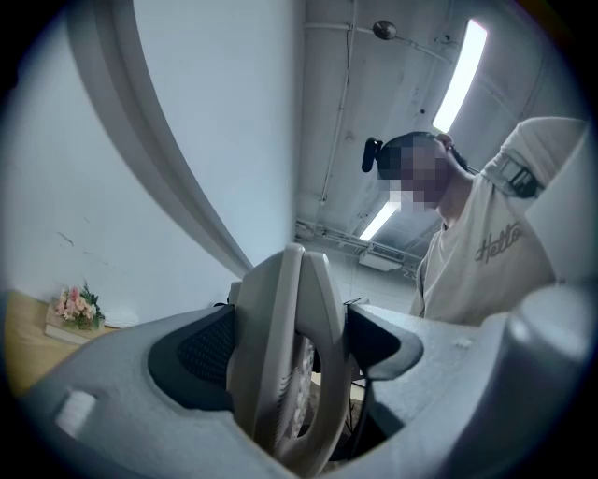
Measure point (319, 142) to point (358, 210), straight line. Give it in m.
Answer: 1.533 meters
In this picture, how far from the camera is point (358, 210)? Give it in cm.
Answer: 270.8 centimeters
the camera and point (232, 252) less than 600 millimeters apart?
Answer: no
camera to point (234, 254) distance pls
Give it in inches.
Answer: 52.5 inches
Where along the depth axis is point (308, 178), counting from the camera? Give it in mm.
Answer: 2339 millimeters
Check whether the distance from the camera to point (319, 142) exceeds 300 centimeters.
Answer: no
